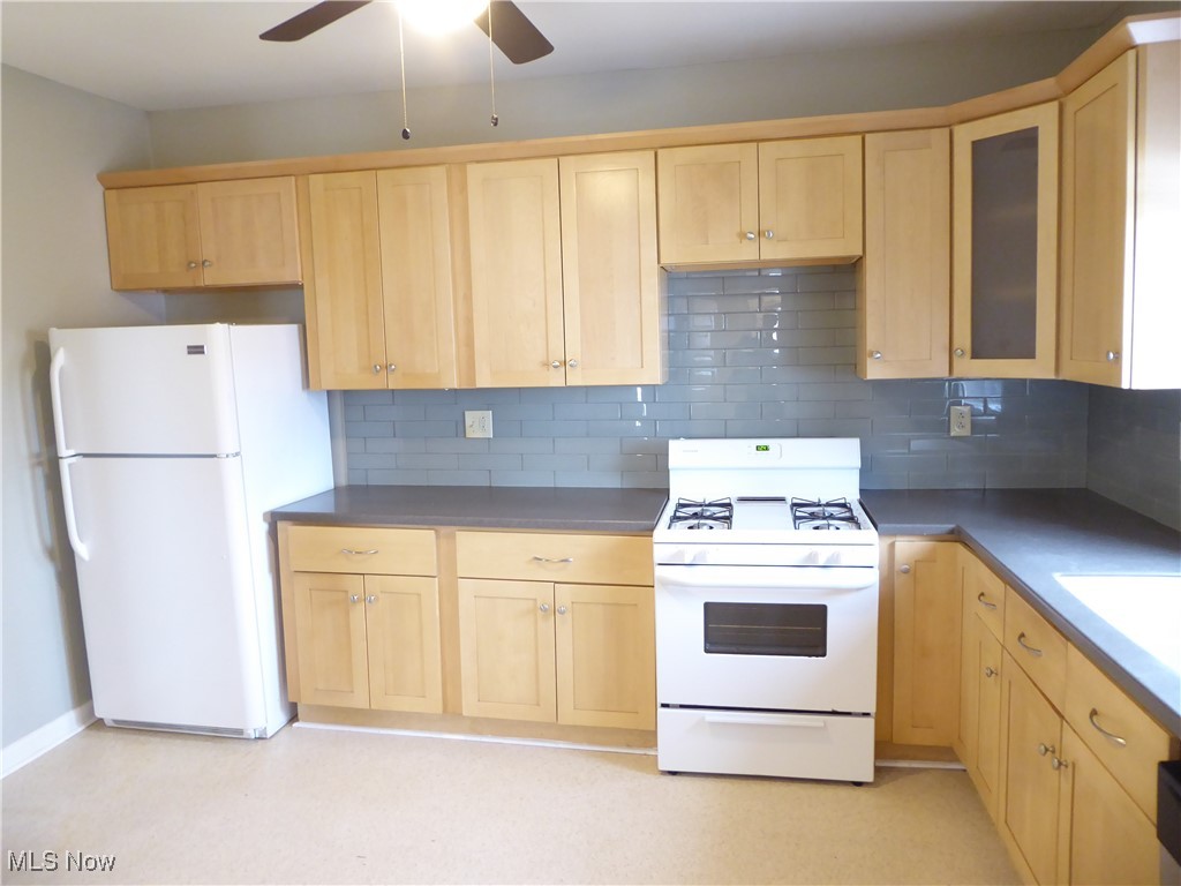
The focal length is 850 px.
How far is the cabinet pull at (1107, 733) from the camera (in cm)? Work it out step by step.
Edges: (1089, 712), (1123, 747)
Actual size ~ 9.8 cm
Size in pixels = sqrt((1123 - 1089)**2 + (747 - 712)**2) = 49 px
Distance = focal length * actual size / size in pixels = 850 * 9.8 / 49 = 170.0 cm
